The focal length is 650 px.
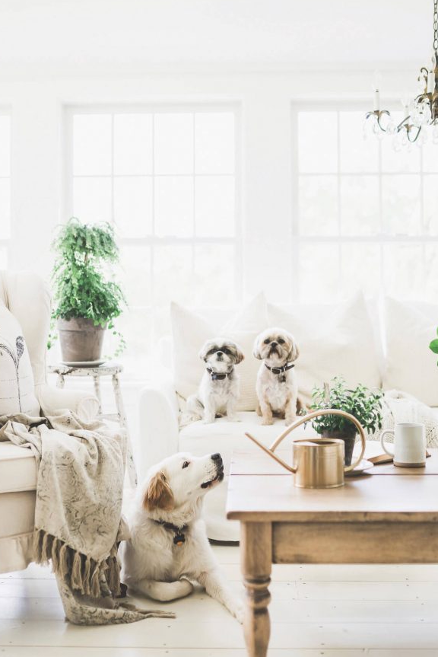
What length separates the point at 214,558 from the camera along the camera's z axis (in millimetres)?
2146

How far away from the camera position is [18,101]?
4.18 metres

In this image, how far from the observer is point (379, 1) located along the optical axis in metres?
3.29

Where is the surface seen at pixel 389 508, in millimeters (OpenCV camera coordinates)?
(389, 409, 1464)

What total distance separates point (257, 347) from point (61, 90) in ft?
7.81

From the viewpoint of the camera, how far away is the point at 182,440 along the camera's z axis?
8.95 feet

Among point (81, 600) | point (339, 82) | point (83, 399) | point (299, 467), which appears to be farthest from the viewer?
point (339, 82)

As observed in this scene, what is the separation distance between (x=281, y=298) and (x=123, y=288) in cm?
104

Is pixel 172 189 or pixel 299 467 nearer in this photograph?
pixel 299 467

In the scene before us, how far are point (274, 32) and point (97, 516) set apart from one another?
2850 millimetres

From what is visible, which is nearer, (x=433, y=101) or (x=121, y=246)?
(x=433, y=101)

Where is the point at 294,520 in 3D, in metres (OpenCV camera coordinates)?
(0.17, 0.43, 1.44)

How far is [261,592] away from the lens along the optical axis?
4.78 feet

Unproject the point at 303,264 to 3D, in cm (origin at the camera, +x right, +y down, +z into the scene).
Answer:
(56, -42, 427)

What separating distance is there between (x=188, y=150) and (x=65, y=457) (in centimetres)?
278

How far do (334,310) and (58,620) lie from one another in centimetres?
210

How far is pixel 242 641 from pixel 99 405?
112 cm

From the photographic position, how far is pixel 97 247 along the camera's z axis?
351cm

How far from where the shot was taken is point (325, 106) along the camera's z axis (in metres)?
4.22

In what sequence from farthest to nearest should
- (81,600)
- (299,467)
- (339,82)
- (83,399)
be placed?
(339,82), (83,399), (81,600), (299,467)

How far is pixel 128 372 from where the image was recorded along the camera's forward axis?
421 cm

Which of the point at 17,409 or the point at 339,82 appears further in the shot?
the point at 339,82

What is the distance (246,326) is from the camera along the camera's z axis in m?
3.24
